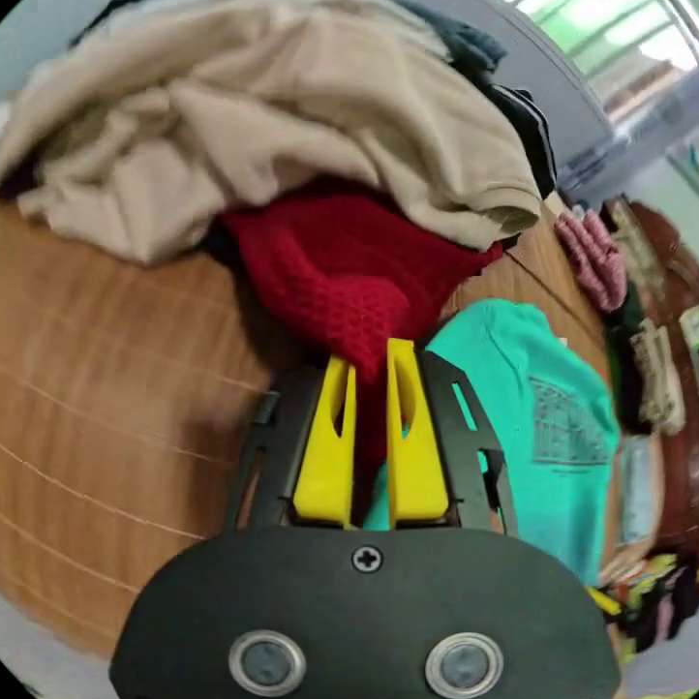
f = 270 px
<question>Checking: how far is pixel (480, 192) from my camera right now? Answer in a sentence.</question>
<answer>It's 0.261 meters away.</answer>
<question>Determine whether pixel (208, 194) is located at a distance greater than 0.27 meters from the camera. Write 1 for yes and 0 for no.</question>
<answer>0</answer>
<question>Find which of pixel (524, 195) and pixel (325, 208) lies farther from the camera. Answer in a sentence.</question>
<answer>It's pixel (524, 195).</answer>
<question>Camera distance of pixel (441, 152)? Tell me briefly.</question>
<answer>Somewhere near 0.219 meters.</answer>
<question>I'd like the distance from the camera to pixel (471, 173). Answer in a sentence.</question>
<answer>Pixel (471, 173) sits about 0.250 meters away.</answer>
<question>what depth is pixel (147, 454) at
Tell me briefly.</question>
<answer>Depth: 0.173 meters.</answer>
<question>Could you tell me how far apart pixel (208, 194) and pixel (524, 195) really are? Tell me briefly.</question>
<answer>Approximately 0.341 meters.</answer>
